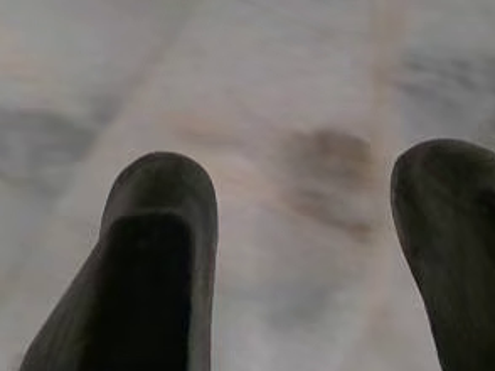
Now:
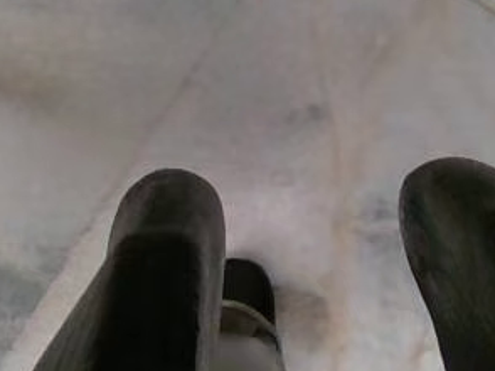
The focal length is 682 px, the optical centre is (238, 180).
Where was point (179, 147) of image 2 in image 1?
[227, 5]
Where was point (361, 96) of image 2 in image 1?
out of view
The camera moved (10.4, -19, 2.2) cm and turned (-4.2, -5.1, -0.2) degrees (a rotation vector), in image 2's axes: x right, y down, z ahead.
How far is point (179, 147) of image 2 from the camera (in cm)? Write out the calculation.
In image 1: (227, 5)
Lens distortion: small
Without the rotation = (227, 5) rotated by (4.2, 5.1, 0.2) degrees = (289, -50)
Parallax in y = -50 - 147 = -197 px
Pixels from centre = -50 - 180 = -230 px
Depth = (focal length * move down - pixels from centre * move ahead) / parallax = (682 * (-19) - (-230) * 2.2) / (-197) = (-12958 - (-506)) / (-197) = -12452 / (-197) = 63.2 cm
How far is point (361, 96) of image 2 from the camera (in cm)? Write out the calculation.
In image 1: out of view, so can't triangulate
Estimated depth: about 63.1 cm
